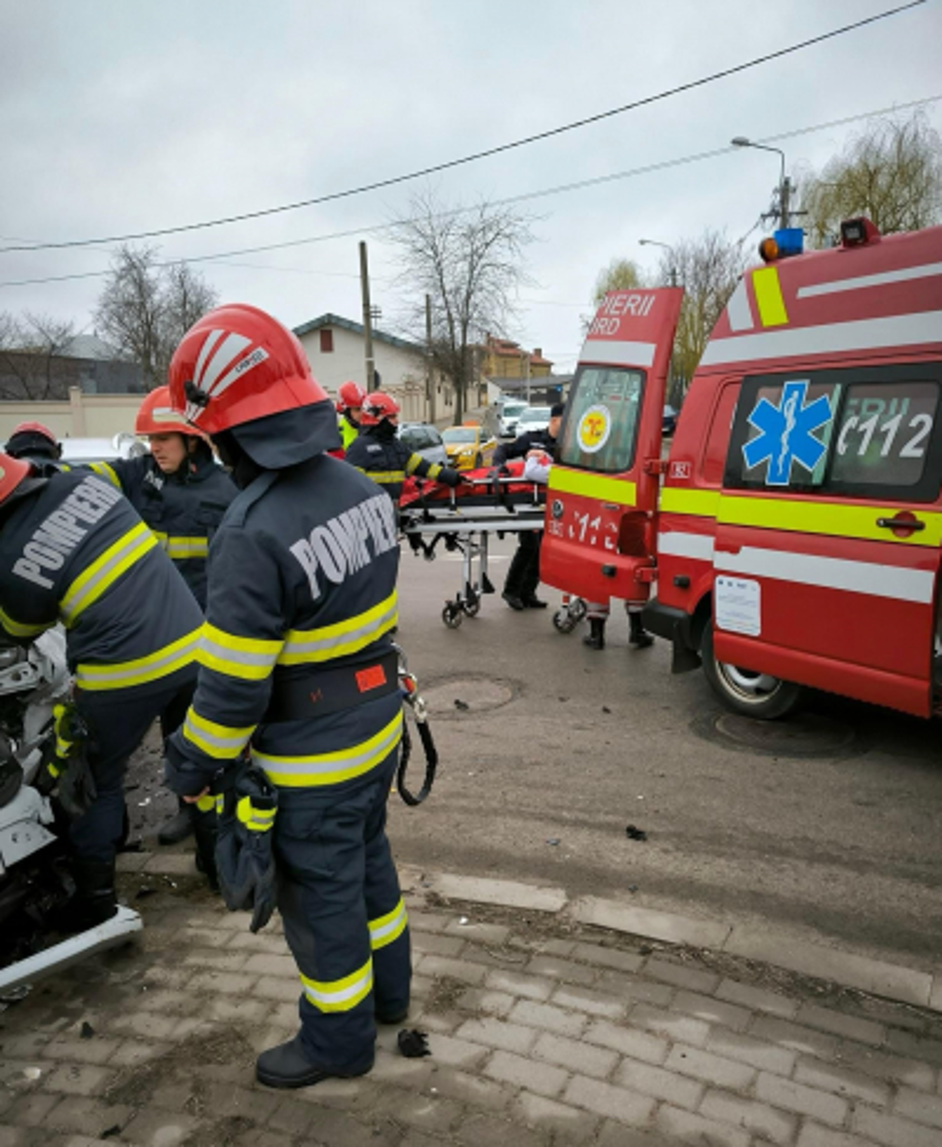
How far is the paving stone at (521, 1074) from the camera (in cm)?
251.6
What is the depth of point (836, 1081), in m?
2.45
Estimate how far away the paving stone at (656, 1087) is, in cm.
245.5
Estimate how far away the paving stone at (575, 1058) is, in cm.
258.0
